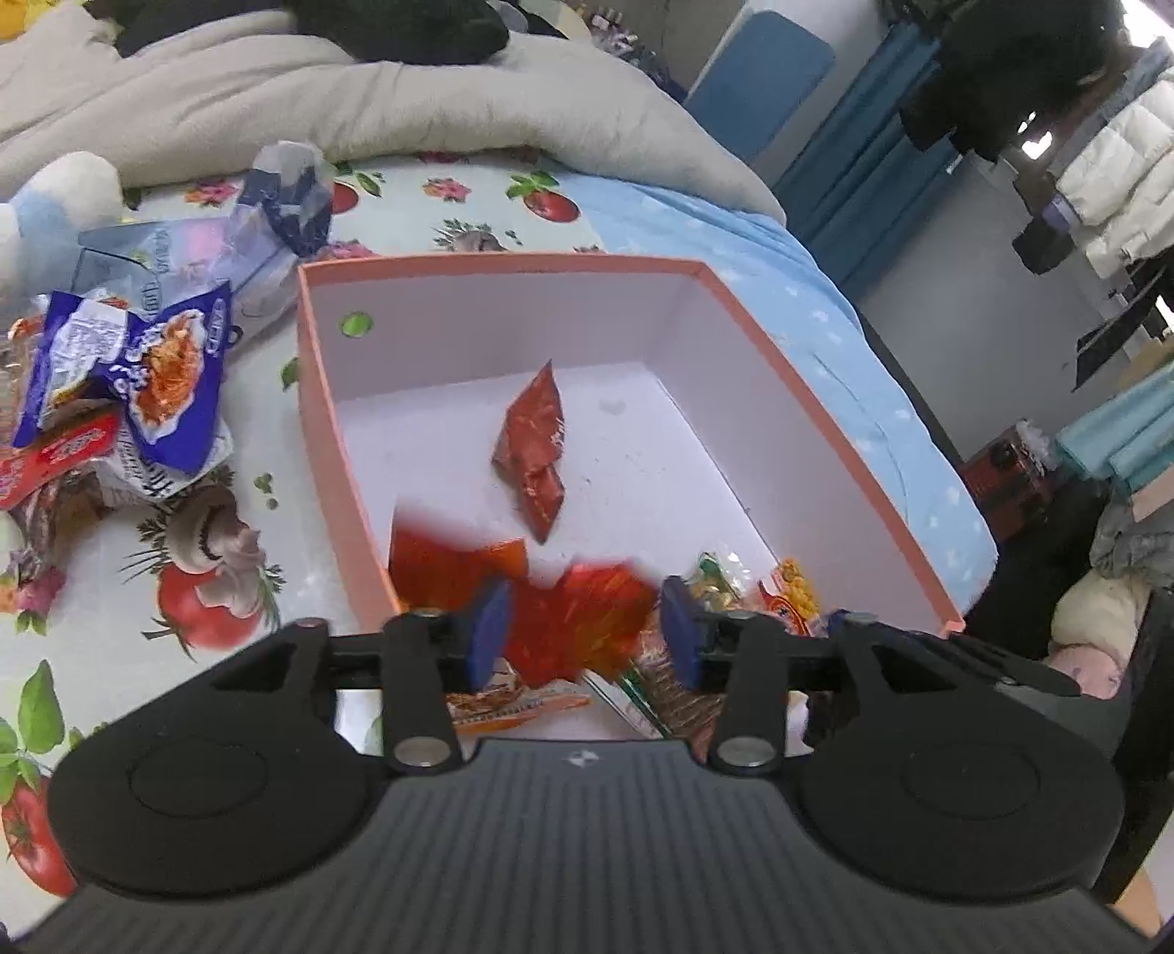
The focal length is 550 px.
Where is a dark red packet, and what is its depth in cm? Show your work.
Position in the image: (536, 448)
Opposite edges: (528, 384), (528, 528)
Size in pixels = 528 - 384 = 144 px
True size ≈ 9.5 cm
Depth = focal length * true size / size in pixels = 550 * 9.5 / 144 = 36.3 cm
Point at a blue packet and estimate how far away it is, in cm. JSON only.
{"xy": [147, 375], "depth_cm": 24.3}
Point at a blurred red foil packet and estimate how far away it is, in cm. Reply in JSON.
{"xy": [580, 624], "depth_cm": 15.3}
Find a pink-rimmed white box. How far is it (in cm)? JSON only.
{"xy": [762, 346], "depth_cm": 38.8}
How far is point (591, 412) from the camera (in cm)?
43.5
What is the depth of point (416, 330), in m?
0.33
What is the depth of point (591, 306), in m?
0.40
